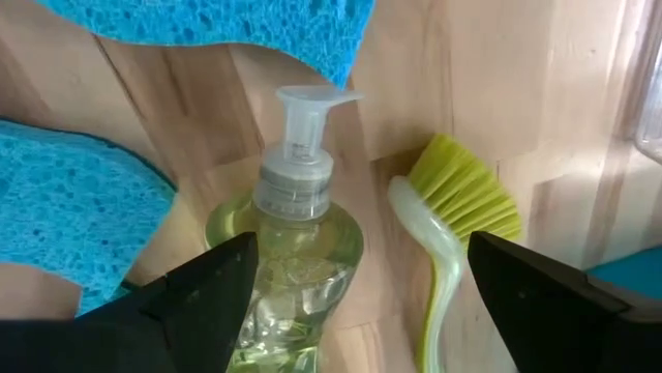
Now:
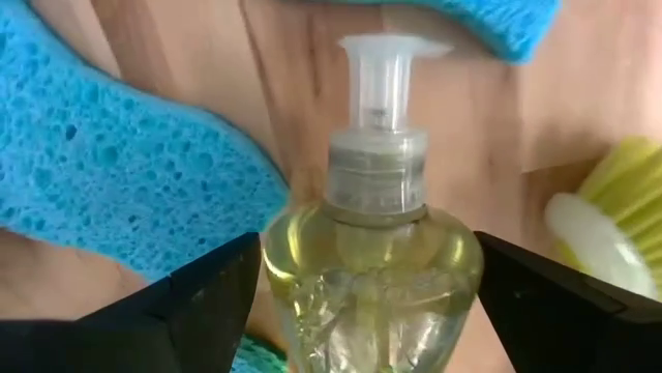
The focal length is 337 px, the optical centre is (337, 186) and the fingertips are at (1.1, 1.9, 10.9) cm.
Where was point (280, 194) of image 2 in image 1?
[165, 200]
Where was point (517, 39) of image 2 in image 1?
[330, 74]
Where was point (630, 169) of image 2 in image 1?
[436, 159]
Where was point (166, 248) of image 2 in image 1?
[73, 251]
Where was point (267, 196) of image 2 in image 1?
[153, 203]
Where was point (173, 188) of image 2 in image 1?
[68, 205]
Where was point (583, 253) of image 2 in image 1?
[409, 222]
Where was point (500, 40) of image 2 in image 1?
[319, 74]
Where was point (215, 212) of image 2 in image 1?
[111, 220]
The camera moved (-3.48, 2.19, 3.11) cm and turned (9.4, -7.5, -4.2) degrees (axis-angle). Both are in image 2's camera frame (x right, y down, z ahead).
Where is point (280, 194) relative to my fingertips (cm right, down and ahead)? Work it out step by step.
In image 1: (165, 200)
Lens distortion: small
Without the rotation = (165, 200) rotated by (-9.4, 7.5, 4.2) degrees = (213, 243)
Disparity in x = 213 - 280 = -67 px
Pixels from centre = 213 - 337 = -124 px
Depth = (focal length × move right - pixels from centre × move ahead) / disparity = (337 × (-3.48) - (-124) × 3.11) / (-67) = (-1172.76 - (-385.64)) / (-67) = -787.12 / (-67) = 11.7 cm
Right of the camera = (x - centre x) × depth / focal length = (280 - 337) × 11.7 / 337 = -2.0 cm
Down from the camera = (y - centre y) × depth / focal length = (194 - 186) × 11.7 / 337 = 0.3 cm
From the fingertips = (right, down, depth) - fingertips = (-2.0, 0.3, 11.7) - (1.1, 1.9, 10.9) = (-3.1, -1.6, 0.8) cm
Between the fingers? maybe
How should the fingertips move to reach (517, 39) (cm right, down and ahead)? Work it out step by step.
In image 1: (330, 74)
Lens distortion: small
Without the rotation = (330, 74) rotated by (-9.4, 7.5, 4.2) degrees = (380, 134)
Disparity in x = 380 - 517 = -137 px
Pixels from centre = 380 - 337 = 43 px
Depth = (focal length × move right - pixels from centre × move ahead) / disparity = (337 × (-3.48) - 43 × 3.11) / (-137) = (-1172.76 - 133.73) / (-137) = -1306.49 / (-137) = 9.5 cm
Right of the camera = (x - centre x) × depth / focal length = (517 - 337) × 9.5 / 337 = 5.1 cm
Down from the camera = (y - centre y) × depth / focal length = (39 - 186) × 9.5 / 337 = -4.1 cm
From the fingertips = (right, down, depth) - fingertips = (5.1, -4.1, 9.5) - (1.1, 1.9, 10.9) = (4.0, -6.0, -1.4) cm
Between the fingers? no
